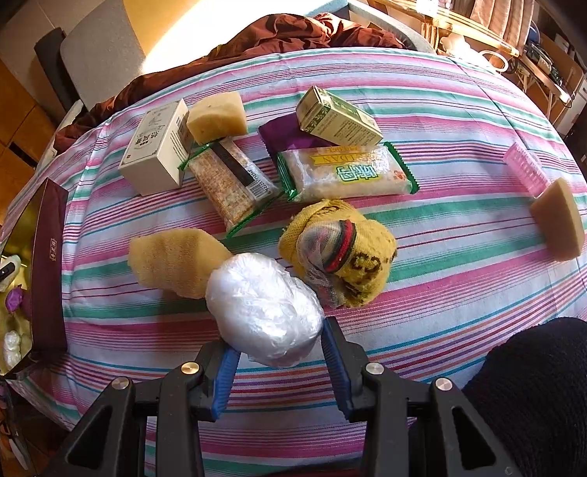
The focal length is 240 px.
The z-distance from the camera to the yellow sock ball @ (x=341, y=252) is 12.0 cm.
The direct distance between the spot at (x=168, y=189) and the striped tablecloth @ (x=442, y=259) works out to 25.9 cm.
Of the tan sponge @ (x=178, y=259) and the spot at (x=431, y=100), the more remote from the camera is the spot at (x=431, y=100).
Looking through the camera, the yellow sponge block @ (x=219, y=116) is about 20.0 cm away.
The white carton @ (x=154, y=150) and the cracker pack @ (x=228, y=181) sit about 7.8 cm from each other.
